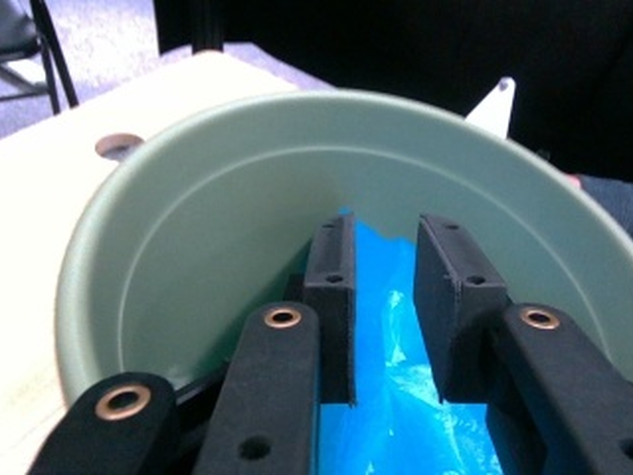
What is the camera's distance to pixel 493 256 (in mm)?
234

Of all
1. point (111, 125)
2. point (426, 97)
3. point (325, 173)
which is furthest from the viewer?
point (426, 97)

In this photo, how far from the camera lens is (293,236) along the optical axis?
262 millimetres

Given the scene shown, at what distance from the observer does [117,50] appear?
1754 mm

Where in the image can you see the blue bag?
(392, 394)

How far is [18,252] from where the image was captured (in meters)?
0.36

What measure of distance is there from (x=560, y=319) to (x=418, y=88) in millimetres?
1342

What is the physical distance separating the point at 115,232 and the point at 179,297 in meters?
0.06

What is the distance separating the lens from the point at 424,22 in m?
1.16

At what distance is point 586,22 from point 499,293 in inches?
46.00

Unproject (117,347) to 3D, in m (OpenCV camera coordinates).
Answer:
(-0.063, 0.035, 0.141)

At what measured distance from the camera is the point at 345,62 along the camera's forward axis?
54.45 inches

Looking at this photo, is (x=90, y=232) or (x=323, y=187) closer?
(x=90, y=232)

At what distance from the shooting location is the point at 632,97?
973 mm

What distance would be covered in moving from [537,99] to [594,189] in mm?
900

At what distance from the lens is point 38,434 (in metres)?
0.28

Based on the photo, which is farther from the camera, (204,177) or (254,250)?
(254,250)

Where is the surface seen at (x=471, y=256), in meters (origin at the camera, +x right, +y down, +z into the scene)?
(0.031, 0.004, 0.084)
